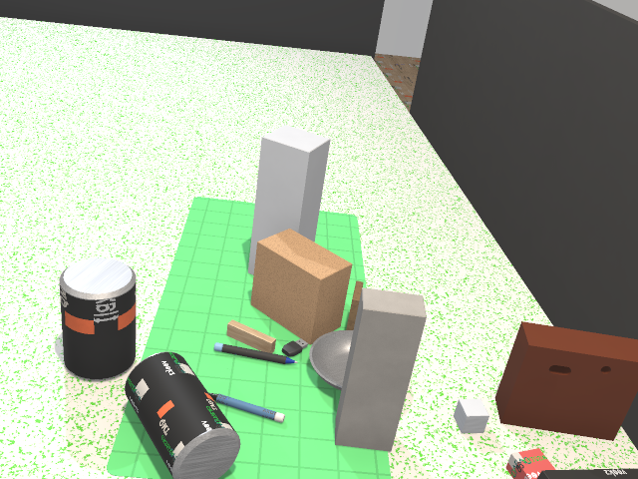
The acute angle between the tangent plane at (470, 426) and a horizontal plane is 90 deg.
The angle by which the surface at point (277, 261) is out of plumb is 0 deg.
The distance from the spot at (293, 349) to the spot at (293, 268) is 9.3cm.
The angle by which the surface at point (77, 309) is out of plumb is 0 deg.
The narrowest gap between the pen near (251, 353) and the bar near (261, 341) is 0.4cm.
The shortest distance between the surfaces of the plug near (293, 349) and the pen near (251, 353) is 0.6cm.
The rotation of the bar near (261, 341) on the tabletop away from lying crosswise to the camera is 27 deg.
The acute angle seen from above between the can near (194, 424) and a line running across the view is 56 deg.
